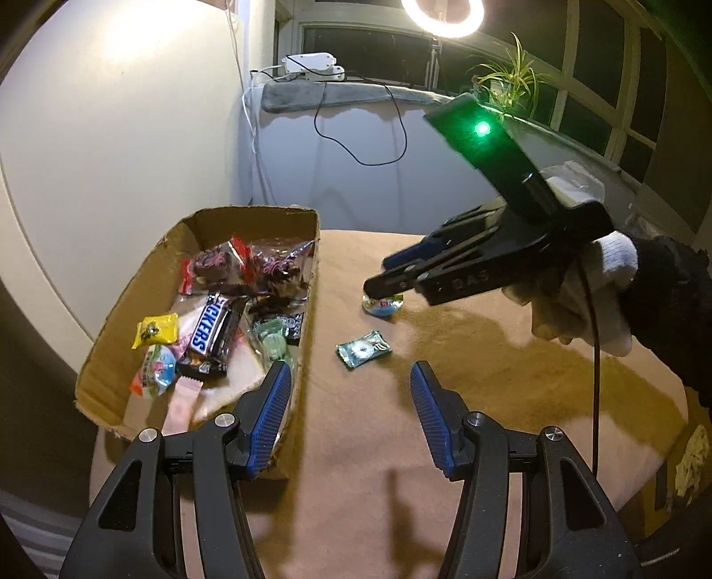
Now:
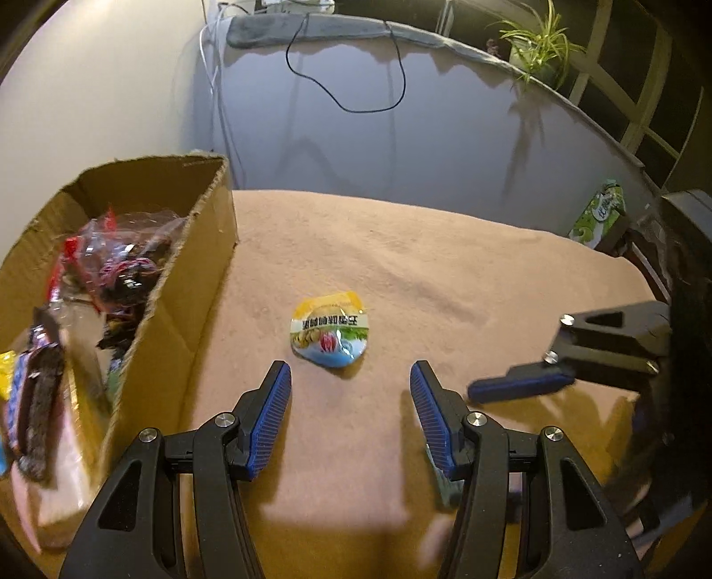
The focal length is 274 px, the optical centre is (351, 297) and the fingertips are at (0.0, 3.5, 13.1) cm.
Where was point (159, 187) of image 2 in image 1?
[266, 225]
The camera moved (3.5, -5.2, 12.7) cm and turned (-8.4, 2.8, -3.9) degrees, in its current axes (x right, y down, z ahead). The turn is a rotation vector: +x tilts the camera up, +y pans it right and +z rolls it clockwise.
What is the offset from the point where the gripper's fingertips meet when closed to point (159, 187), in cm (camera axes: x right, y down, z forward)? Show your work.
Same point in image 1: (266, 225)
Lens distortion: too large to triangulate
Depth by eye ≈ 15.4 cm
Right of the camera ≈ -14.2 cm
Down from the camera ≈ -8.1 cm
Offset = (right, down, depth) − fingertips = (-14.2, -8.1, 15.4) − (0.0, 3.5, 13.1) = (-14.2, -11.6, 2.3) cm
Between the fingers? no
